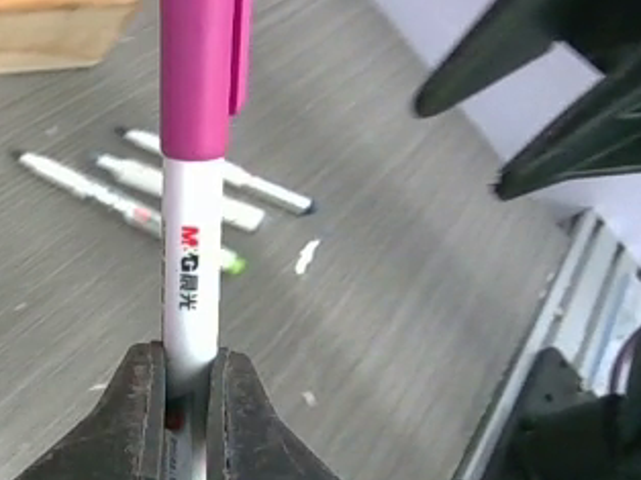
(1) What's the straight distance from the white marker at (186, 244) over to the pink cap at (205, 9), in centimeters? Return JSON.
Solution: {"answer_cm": 3.6}
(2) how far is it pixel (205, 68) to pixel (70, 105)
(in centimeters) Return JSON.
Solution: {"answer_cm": 31.9}
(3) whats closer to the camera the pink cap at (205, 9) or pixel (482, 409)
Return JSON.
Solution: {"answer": "pink cap at (205, 9)"}
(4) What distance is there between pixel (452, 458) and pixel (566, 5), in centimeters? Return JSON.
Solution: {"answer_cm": 29.7}
